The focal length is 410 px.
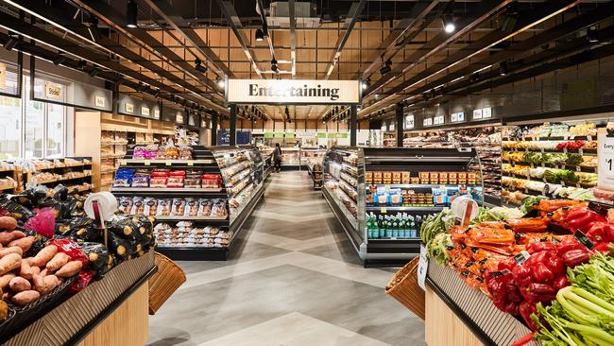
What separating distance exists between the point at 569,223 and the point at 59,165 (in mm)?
10659

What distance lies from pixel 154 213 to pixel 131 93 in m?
12.0

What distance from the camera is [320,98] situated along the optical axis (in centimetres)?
794

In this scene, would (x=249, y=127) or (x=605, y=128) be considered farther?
(x=249, y=127)

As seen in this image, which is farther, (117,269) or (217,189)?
(217,189)

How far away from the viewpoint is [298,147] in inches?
1108

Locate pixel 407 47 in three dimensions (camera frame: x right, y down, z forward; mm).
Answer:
(2979, -3706, 12125)

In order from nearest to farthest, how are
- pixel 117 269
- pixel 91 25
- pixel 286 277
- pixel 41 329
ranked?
pixel 41 329, pixel 117 269, pixel 286 277, pixel 91 25

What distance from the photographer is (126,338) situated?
2.83 meters

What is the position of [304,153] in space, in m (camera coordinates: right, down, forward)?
(-0.16, -1.32, 27.81)

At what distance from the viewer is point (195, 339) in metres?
3.74

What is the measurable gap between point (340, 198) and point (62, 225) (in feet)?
23.5

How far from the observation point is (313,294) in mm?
4949

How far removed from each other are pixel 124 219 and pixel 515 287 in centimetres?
253

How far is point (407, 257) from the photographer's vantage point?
20.0 ft

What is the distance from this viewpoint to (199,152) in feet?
22.6

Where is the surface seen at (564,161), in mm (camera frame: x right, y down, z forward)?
(5432, -249, 8641)

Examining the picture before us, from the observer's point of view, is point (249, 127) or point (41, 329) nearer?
point (41, 329)

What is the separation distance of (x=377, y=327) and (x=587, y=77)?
7.25 meters

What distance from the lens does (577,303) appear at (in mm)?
1363

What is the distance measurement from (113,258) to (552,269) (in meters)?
2.41

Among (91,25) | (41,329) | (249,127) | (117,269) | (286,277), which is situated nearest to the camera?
(41,329)

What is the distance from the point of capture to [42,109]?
1126cm
